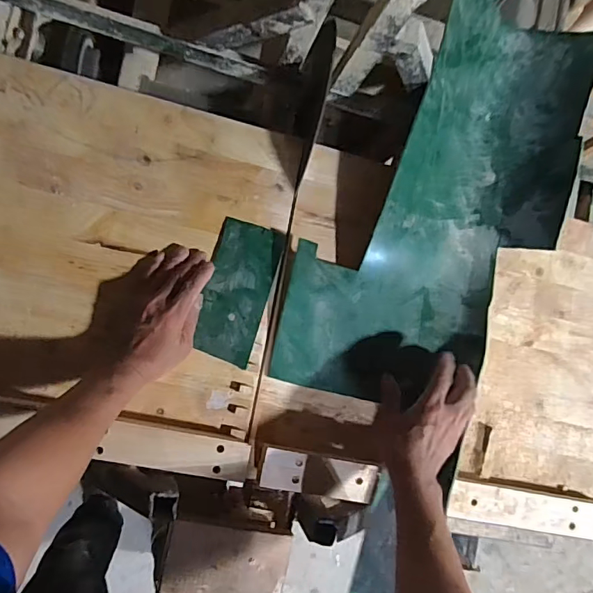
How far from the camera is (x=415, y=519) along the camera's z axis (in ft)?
1.633

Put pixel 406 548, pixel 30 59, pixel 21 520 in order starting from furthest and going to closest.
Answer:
pixel 30 59 → pixel 406 548 → pixel 21 520

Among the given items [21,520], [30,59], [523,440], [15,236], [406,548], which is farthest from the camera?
[523,440]

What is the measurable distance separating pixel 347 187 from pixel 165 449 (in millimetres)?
424

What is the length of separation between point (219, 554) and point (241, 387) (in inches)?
8.25

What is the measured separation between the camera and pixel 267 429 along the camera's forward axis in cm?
61.6

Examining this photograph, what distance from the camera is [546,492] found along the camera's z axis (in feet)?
2.333

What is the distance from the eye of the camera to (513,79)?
29.86 inches

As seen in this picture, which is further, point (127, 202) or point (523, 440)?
point (523, 440)

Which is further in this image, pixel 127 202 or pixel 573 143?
pixel 573 143

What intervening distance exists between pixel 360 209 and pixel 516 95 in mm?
287

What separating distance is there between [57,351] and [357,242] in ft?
1.384

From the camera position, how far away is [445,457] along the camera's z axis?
57.2 centimetres

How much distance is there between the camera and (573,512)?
2.232ft

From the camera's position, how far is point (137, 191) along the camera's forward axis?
0.597 m

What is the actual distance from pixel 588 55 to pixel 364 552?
0.733 m

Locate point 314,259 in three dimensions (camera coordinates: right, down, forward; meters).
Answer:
(0.017, -0.042, 0.627)

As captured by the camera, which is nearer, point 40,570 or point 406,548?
point 406,548

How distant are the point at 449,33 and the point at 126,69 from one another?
1.383 ft

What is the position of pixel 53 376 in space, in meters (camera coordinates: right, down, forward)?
(-0.306, 0.102, 0.546)

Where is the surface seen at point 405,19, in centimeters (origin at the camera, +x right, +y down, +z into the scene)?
(10.7, -28.4, 55.2)

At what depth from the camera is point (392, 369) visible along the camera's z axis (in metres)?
0.649

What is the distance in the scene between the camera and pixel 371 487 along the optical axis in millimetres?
602
